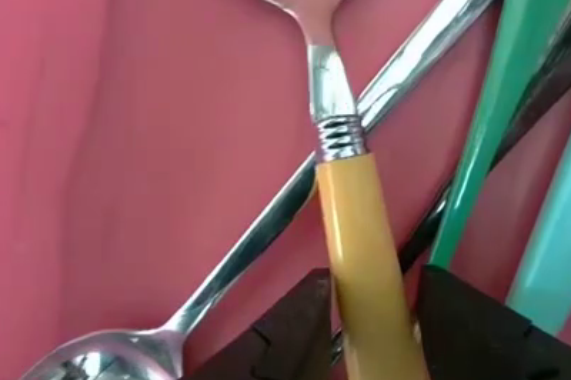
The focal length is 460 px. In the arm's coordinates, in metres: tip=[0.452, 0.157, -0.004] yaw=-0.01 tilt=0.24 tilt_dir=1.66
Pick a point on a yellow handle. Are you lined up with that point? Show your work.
Yellow handle: at (351, 245)
Spot straight below the gripper: (376, 285)
Offset right in the image ≈ -0.005 m
Offset up in the image ≈ 0.012 m
Image right, in the arm's axes = (cos(yaw), sin(yaw)) = (cos(-0.01), sin(-0.01)) = (1.000, -0.010)
Image up, in the arm's axes = (-sin(yaw), cos(yaw)) = (0.010, 1.000)
Move = offset right * image right + offset up * image up = -0.005 * (1.000, -0.010) + 0.012 * (0.010, 1.000) = (-0.005, 0.012) m
Target = tip + move = (0.452, 0.157) + (-0.005, 0.012) = (0.447, 0.169) m
Distance to move = sqrt((-0.005)^2 + 0.012^2) = 0.013 m
Lined up (within 0.02 m)? 0.013 < 0.02, so yes
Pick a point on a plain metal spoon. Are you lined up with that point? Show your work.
Plain metal spoon: at (303, 186)
Spot straight below the gripper: (376, 285)
Offset right in the image ≈ -0.017 m
Offset up in the image ≈ 0.023 m
Image right, in the arm's axes = (cos(yaw), sin(yaw)) = (cos(-0.01), sin(-0.01)) = (1.000, -0.010)
Image up, in the arm's axes = (-sin(yaw), cos(yaw)) = (0.010, 1.000)
Move = offset right * image right + offset up * image up = -0.017 * (1.000, -0.010) + 0.023 * (0.010, 1.000) = (-0.017, 0.023) m
Target = tip + move = (0.452, 0.157) + (-0.017, 0.023) = (0.435, 0.180) m
Distance to move = sqrt((-0.017)^2 + 0.023^2) = 0.029 m
Lined up (within 0.02 m)? 0.029 >= 0.02, so no
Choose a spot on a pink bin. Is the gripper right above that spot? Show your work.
Pink bin: at (46, 157)
Spot straight below the gripper: (376, 285)
Offset right in the image ≈ -0.080 m
Offset up in the image ≈ 0.030 m
Image right, in the arm's axes = (cos(yaw), sin(yaw)) = (cos(-0.01), sin(-0.01)) = (1.000, -0.010)
Image up, in the arm's axes = (-sin(yaw), cos(yaw)) = (0.010, 1.000)
Move = offset right * image right + offset up * image up = -0.080 * (1.000, -0.010) + 0.030 * (0.010, 1.000) = (-0.080, 0.031) m
Target = tip + move = (0.452, 0.157) + (-0.080, 0.031) = (0.372, 0.188) m
Distance to move = sqrt((-0.080)^2 + 0.031^2) = 0.086 m
Lined up (within 0.02 m)? 0.086 >= 0.02, so no
